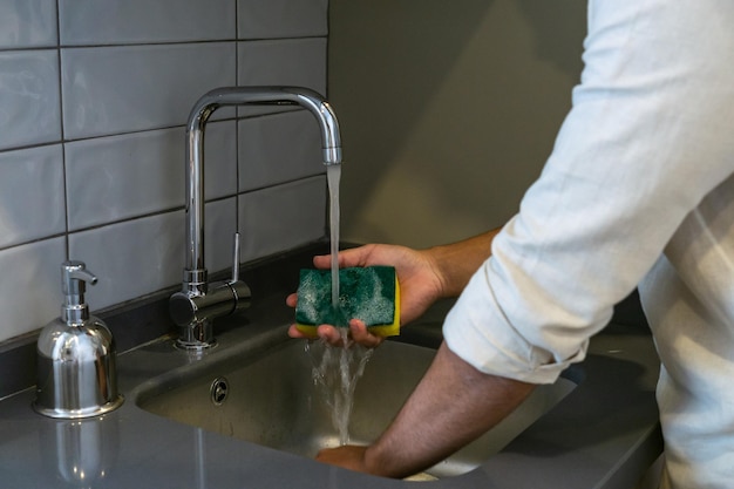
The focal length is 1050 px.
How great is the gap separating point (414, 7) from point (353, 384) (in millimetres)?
545

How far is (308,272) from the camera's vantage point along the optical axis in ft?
4.04

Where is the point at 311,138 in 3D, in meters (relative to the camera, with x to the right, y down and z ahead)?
(-0.08, -0.16, 1.57)

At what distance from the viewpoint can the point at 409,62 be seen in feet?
5.03

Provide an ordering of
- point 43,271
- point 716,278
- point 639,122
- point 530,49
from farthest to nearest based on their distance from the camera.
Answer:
point 530,49 → point 43,271 → point 716,278 → point 639,122

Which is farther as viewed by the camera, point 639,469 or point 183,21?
point 183,21

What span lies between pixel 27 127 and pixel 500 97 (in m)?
0.66

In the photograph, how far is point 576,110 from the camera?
0.82 meters

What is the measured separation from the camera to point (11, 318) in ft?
3.68

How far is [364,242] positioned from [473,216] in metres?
0.20

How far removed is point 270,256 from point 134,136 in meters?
0.34

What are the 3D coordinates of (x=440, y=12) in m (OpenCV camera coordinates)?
(0.10, -0.33, 1.49)

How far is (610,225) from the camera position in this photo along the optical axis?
32.0 inches

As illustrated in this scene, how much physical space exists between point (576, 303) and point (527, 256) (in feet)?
0.18

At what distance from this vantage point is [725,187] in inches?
35.6

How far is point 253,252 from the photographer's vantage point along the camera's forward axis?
4.88 ft

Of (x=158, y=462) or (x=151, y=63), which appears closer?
(x=158, y=462)

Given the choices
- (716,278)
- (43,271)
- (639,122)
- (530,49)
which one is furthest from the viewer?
(530,49)

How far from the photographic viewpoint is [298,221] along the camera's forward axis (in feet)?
5.17

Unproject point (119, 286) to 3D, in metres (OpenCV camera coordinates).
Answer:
(-0.30, 0.05, 1.26)

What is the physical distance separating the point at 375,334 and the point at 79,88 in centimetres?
43

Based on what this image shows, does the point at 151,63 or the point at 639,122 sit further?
the point at 151,63

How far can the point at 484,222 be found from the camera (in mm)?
1515
